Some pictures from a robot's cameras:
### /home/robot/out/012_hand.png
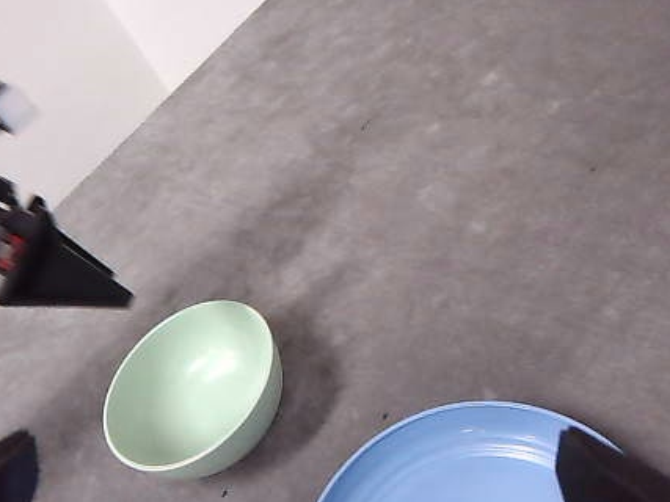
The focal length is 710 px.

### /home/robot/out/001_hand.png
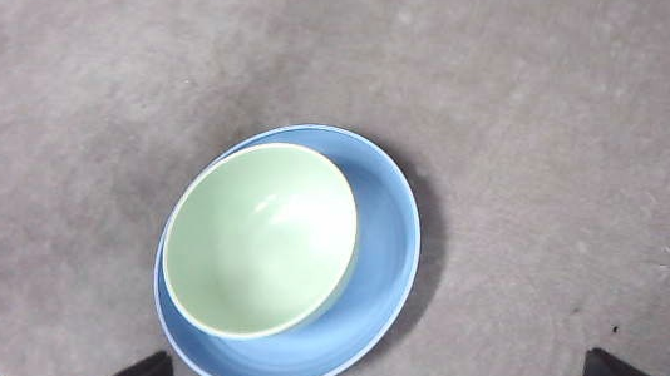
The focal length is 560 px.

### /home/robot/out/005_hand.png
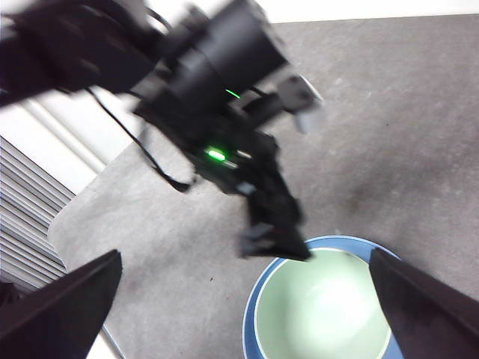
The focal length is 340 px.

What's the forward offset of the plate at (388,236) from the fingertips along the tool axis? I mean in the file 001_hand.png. Roughly 26.8 centimetres ahead of the tips.
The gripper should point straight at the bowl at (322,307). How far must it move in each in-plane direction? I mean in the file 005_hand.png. The move is 8.7 centimetres right and 20.4 centimetres down.
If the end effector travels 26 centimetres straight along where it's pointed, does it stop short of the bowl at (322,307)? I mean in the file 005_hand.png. No
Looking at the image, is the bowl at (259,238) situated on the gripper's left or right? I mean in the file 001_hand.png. Left.
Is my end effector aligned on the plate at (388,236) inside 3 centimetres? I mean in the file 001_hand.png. No
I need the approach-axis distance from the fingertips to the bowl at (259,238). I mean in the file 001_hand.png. About 28.7 centimetres, forward only.
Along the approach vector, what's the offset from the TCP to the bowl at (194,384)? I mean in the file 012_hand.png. I'd say 38.5 centimetres.
